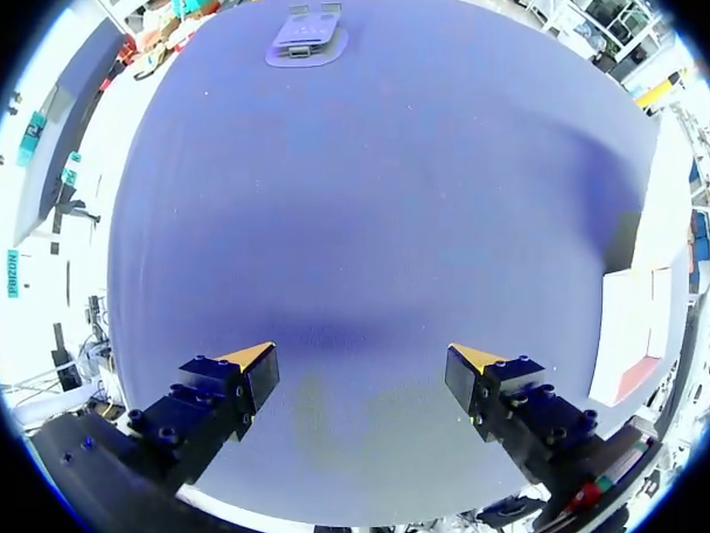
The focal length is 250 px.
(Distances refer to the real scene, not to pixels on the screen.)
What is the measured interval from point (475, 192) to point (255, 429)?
25.7 centimetres

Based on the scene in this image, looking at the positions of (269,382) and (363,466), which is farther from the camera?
(363,466)

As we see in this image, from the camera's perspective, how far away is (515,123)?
0.167m

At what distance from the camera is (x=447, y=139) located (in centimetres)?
16.7

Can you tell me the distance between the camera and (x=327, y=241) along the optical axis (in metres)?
0.164

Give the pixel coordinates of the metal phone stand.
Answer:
[305,37]

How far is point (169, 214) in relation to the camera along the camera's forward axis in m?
0.167

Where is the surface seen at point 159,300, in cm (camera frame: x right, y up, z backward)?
(-17.1, -3.1, -16.4)

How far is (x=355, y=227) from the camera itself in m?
0.164

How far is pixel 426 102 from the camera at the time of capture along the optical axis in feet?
0.555

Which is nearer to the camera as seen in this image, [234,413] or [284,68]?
[234,413]

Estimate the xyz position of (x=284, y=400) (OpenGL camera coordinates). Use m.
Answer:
(-0.053, -0.099, -0.159)

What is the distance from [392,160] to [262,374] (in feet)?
0.518

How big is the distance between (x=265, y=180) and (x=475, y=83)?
8.55 inches

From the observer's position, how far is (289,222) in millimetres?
165

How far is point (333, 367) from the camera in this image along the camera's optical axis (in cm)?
16.0

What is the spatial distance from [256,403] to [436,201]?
16.2 cm

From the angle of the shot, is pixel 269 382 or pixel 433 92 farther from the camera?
pixel 433 92
